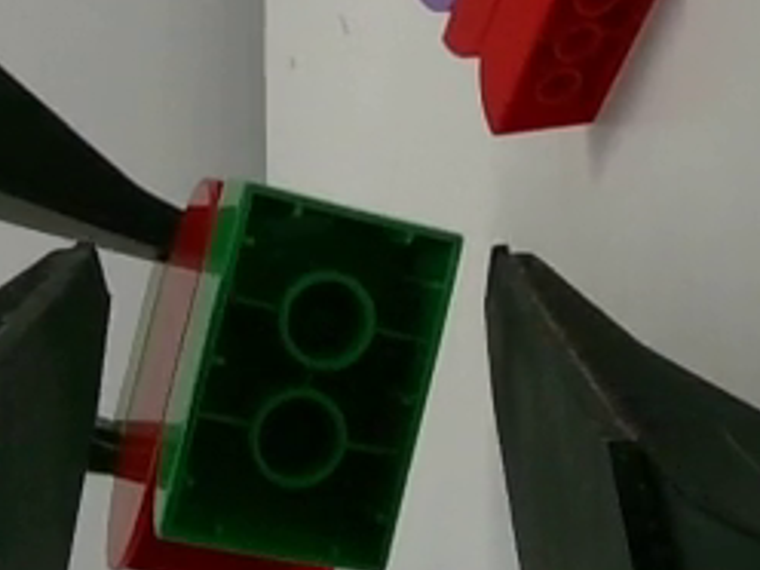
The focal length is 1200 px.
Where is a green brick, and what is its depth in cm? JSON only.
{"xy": [323, 301], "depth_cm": 15.8}
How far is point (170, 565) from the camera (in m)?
0.17
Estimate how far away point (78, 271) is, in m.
0.14
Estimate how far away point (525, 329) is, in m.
0.13
